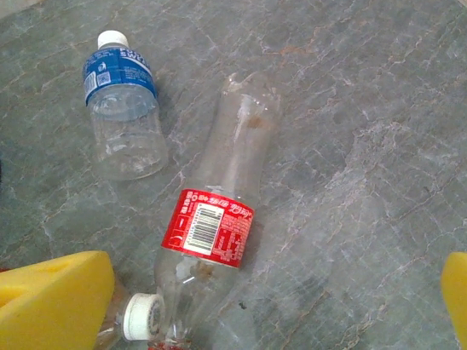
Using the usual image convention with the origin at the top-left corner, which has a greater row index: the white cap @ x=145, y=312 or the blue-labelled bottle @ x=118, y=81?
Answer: the white cap
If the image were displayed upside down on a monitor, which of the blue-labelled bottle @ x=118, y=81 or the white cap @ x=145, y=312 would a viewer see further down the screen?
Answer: the blue-labelled bottle
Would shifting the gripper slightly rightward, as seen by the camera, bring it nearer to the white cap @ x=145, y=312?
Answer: no
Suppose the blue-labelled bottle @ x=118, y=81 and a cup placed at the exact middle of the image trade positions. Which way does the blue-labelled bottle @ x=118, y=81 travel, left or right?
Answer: right
